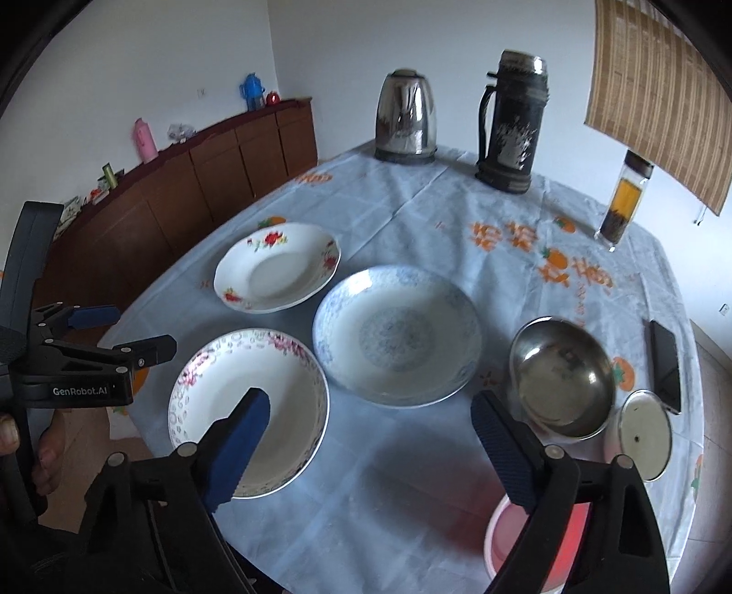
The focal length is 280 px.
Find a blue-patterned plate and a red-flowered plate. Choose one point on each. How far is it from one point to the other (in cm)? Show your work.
Blue-patterned plate: at (397, 335), depth ≈ 30.6 cm
Red-flowered plate: at (278, 267), depth ≈ 38.7 cm
Difference in the image plane ≈ 18.6 cm
Depth difference = 38.7 - 30.6 = 8.1 cm
Distance = sqrt(difference in the image plane^2 + depth difference^2) = sqrt(18.6^2 + 8.1^2) = 20.3 cm
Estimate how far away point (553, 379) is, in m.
0.238
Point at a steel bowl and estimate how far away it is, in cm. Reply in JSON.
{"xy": [560, 370], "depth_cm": 23.8}
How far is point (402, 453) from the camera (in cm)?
23.1
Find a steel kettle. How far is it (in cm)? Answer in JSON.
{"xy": [405, 112], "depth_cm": 52.5}
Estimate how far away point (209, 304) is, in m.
0.353
